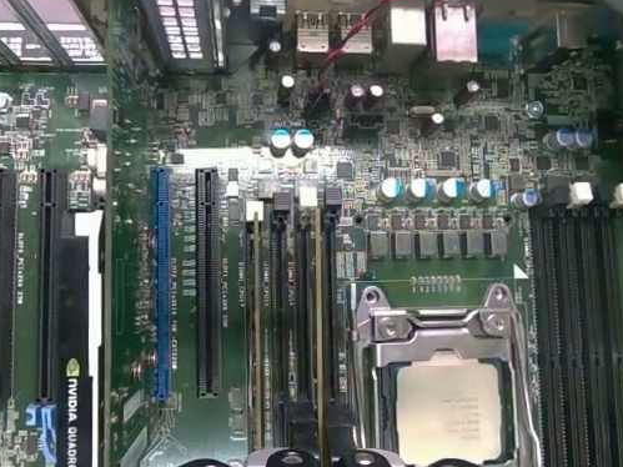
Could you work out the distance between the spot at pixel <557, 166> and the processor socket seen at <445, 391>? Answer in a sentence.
Measured in 3D, the distance from the spot at pixel <557, 166> to the processor socket seen at <445, 391> is 4.4 inches.

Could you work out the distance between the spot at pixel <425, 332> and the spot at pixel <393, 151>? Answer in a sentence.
Measured in 3D, the distance from the spot at pixel <425, 332> to the spot at pixel <393, 151> is 3.0 inches.

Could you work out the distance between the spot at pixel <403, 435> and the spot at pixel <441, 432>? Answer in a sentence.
Measured in 3D, the distance from the spot at pixel <403, 435> to the spot at pixel <441, 432> is 0.6 inches.

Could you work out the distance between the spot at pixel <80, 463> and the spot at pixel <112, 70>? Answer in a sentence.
Measured in 3D, the distance from the spot at pixel <80, 463> to the spot at pixel <112, 70> is 4.1 inches.

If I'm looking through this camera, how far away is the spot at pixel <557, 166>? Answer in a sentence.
The depth of the spot at pixel <557, 166> is 8.9 inches.

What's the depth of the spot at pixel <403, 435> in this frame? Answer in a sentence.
The spot at pixel <403, 435> lies at roughly 7.8 inches from the camera.

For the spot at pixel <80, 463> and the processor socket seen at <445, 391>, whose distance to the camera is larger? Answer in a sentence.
In terms of distance to the camera, between the spot at pixel <80, 463> and the processor socket seen at <445, 391> the larger belongs to the processor socket seen at <445, 391>.

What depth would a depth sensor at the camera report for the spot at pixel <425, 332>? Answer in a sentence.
The camera sees the spot at pixel <425, 332> at a depth of 8.1 inches.

